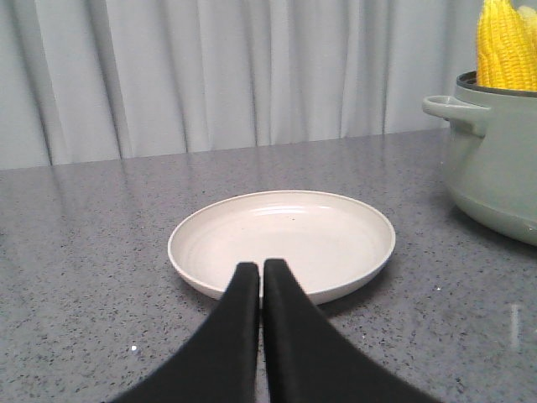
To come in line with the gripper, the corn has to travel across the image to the left.
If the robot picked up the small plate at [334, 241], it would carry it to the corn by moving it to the right in the frame.
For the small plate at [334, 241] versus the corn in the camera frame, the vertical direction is down.
